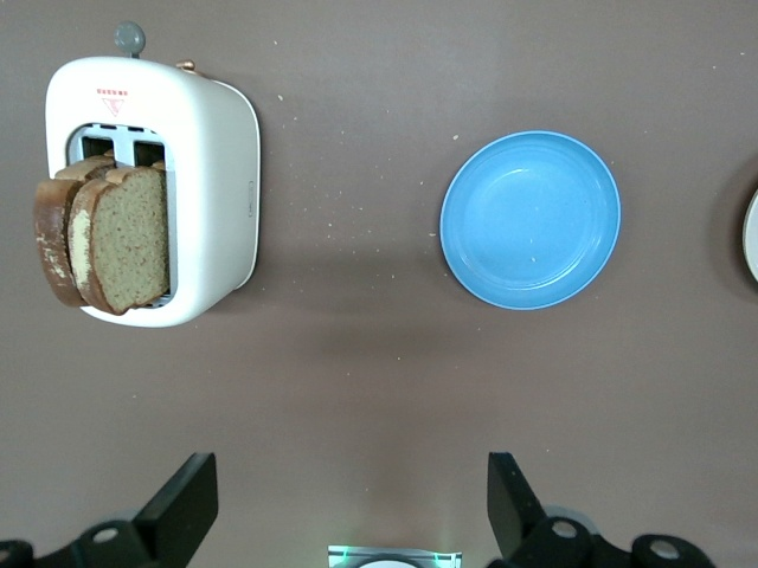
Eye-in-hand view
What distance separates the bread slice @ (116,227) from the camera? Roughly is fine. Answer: About 332 millimeters.
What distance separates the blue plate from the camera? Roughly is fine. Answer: About 521 millimeters.
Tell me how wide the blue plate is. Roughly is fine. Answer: Around 198 millimeters, I'd say.
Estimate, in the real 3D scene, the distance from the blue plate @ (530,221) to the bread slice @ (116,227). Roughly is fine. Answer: About 409 millimeters.
